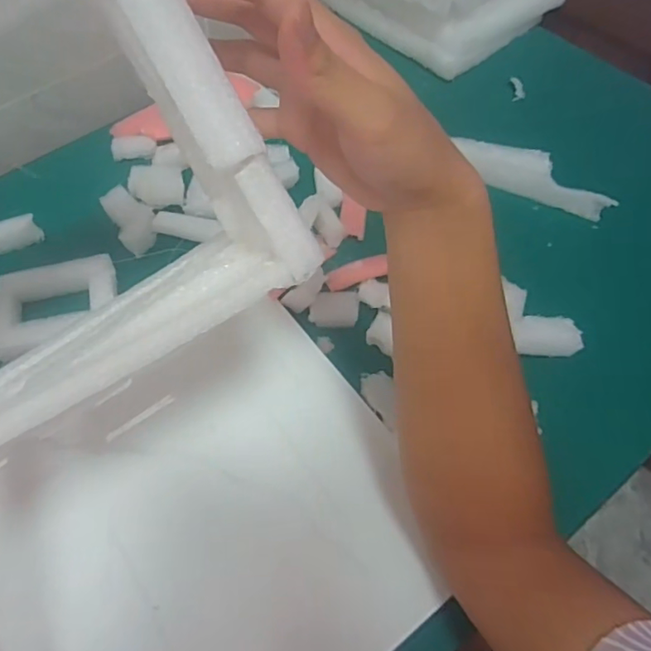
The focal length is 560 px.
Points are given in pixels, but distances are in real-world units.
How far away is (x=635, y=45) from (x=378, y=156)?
2.325ft

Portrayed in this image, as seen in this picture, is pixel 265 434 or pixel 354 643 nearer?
pixel 354 643

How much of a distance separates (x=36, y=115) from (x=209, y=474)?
467 millimetres

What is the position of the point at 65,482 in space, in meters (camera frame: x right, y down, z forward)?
(-0.197, 0.116, 0.414)

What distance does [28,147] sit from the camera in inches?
24.11

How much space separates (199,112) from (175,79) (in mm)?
14

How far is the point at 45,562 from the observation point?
393 millimetres

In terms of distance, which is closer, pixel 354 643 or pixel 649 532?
pixel 354 643

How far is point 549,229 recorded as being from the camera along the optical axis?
0.60 m

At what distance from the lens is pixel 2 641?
1.223 ft

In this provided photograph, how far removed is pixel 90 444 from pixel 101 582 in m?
0.09

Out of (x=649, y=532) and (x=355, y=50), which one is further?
(x=649, y=532)

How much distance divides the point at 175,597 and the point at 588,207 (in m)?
0.50

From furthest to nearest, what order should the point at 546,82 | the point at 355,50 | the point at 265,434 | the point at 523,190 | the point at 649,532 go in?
the point at 649,532, the point at 546,82, the point at 523,190, the point at 265,434, the point at 355,50

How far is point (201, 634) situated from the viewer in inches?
15.30

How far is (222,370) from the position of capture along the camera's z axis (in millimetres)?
459

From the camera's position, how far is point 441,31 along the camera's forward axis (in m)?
0.64

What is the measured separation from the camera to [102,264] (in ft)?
1.61

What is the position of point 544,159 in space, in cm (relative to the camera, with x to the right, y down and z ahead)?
(22.3, -17.7, 59.7)

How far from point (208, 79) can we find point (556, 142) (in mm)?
576

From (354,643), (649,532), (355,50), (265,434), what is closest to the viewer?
(355,50)

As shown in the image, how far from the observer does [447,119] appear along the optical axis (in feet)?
2.28

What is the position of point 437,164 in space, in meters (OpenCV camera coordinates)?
(0.048, -0.072, 0.246)
